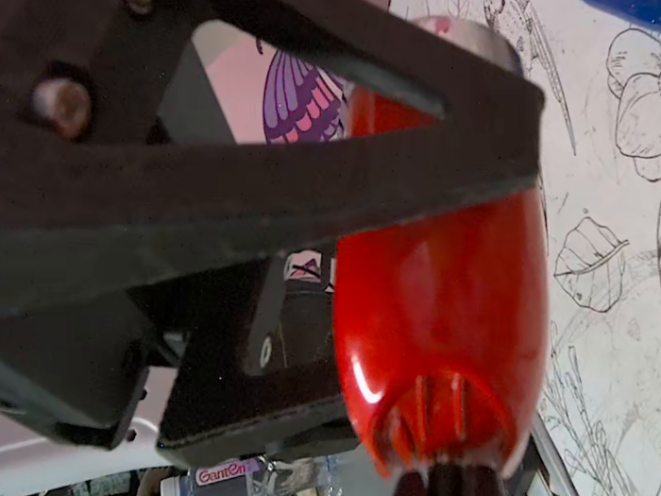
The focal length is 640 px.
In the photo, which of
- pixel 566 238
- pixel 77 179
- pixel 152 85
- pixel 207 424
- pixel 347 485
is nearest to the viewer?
pixel 77 179

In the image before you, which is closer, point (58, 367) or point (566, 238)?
point (58, 367)

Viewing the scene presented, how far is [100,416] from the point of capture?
129 millimetres

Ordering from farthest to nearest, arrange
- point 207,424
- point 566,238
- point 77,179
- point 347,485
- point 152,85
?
point 347,485 > point 566,238 > point 207,424 > point 152,85 > point 77,179

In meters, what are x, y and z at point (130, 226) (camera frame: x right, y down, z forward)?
(-0.022, -0.003, 0.078)

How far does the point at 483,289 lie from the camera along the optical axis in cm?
8.9

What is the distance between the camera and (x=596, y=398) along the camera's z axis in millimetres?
288

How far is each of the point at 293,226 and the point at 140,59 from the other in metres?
0.04

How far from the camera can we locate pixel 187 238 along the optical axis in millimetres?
82

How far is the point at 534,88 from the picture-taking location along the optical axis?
0.291 ft

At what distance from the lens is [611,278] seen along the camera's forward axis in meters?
0.27

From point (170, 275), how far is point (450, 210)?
0.121 feet

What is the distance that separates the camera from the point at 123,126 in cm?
9.4

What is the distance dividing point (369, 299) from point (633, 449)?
224mm

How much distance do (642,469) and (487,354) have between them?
21.7 cm

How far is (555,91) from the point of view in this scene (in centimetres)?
29.2

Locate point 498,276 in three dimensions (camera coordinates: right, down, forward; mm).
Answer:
(24, 4, 90)

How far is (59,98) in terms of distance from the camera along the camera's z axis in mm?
83

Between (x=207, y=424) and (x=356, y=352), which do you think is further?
(x=207, y=424)

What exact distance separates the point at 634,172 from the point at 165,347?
19.0 centimetres

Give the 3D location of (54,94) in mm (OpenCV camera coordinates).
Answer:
(-33, -18, 83)

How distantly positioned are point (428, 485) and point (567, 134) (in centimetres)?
23.4

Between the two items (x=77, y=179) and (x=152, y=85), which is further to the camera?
(x=152, y=85)
